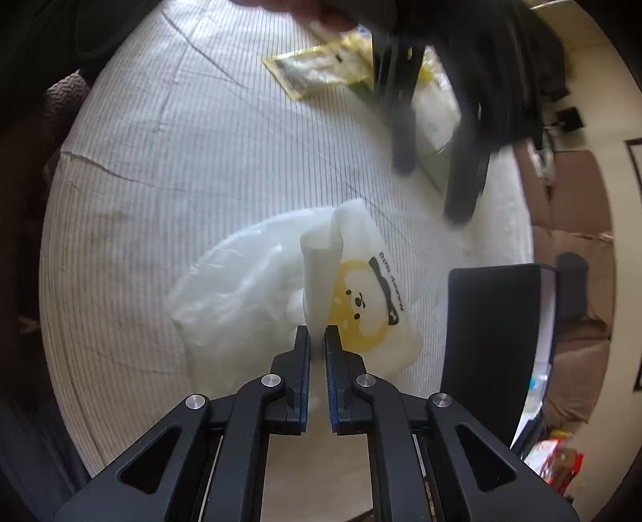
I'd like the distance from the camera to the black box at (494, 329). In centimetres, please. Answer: 20.4 centimetres, roughly.
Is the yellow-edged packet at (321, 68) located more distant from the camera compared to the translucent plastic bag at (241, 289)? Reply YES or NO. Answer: YES
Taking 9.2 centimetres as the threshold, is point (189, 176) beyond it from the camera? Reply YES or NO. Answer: YES
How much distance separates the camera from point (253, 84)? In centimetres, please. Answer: The camera is 14.3 centimetres from point (253, 84).
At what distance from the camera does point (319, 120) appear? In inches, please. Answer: Somewhere near 6.6 inches.
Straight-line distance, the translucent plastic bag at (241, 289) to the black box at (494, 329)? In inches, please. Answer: I get 9.6 inches.
